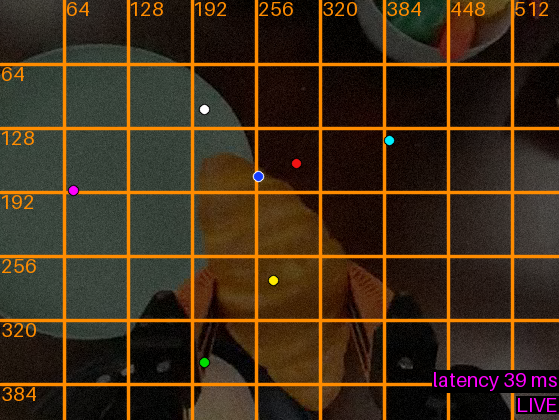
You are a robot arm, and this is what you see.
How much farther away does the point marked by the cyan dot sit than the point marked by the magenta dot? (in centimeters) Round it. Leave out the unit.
5

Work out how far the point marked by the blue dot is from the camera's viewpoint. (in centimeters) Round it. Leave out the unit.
17

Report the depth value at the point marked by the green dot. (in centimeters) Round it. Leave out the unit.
16

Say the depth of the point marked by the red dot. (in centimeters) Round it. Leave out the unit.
36

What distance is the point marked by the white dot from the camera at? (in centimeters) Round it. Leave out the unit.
35

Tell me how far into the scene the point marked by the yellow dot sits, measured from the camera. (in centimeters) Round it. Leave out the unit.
16

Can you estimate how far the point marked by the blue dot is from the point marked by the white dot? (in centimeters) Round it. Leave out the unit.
20

